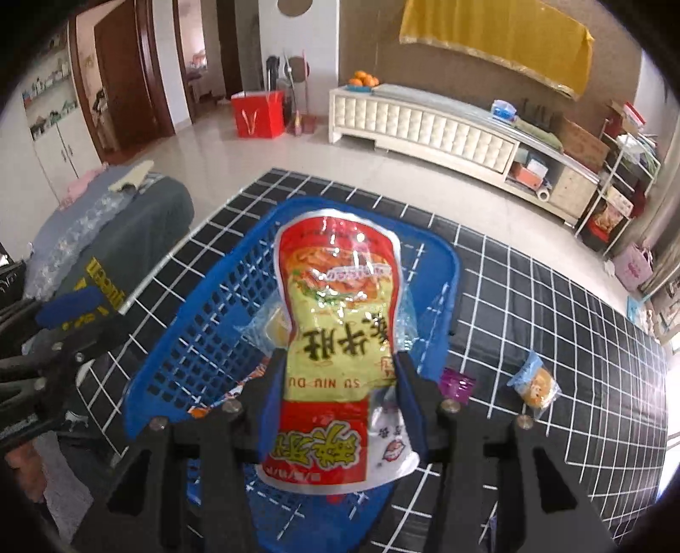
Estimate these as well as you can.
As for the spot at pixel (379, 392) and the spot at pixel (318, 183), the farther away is the spot at pixel (318, 183).
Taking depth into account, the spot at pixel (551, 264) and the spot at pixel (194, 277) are 137.4 cm apart.
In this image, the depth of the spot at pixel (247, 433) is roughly 6.7 cm.
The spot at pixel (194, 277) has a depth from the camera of 33.0 cm.
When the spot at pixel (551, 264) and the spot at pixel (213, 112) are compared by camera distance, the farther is the spot at pixel (213, 112).
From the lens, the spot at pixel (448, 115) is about 105.1 cm away.
